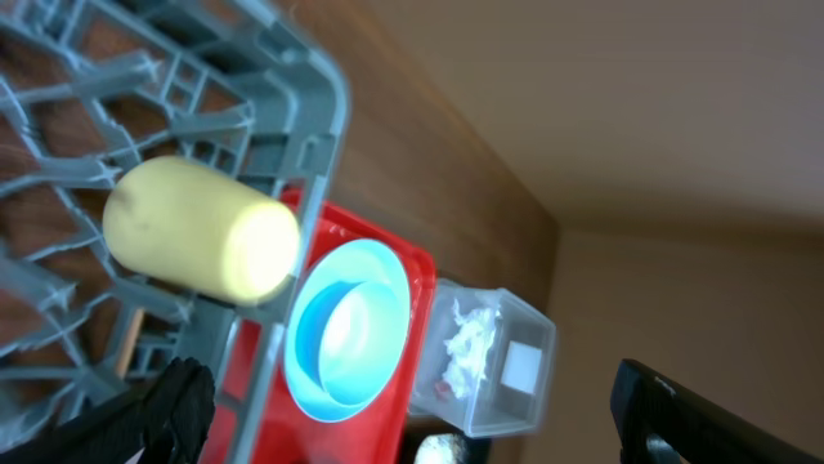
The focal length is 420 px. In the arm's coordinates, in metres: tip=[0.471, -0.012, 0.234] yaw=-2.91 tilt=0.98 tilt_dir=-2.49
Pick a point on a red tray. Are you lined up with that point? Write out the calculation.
Red tray: pixel (358, 440)
Where the gripper would land if it went straight down: (74, 259)
Offset right in the picture ≈ 0.248 m
Offset up in the picture ≈ -0.245 m
Picture right, in the arm's axes = (cos(yaw), sin(yaw)) = (cos(-2.91), sin(-2.91)) = (-0.973, -0.230)
Picture up, in the arm's axes = (-sin(yaw), cos(yaw)) = (0.230, -0.973)
Move = offset right * picture right + offset up * picture up = 0.248 * (-0.973, -0.230) + (-0.245) * (0.230, -0.973) = (-0.298, 0.181) m
Target = tip + move = (0.471, -0.012) + (-0.298, 0.181) = (0.173, 0.169) m
Length of the move = sqrt((-0.298)^2 + 0.181^2) = 0.349 m
Lined up (within 0.02 m)? 0.349 >= 0.02, so no
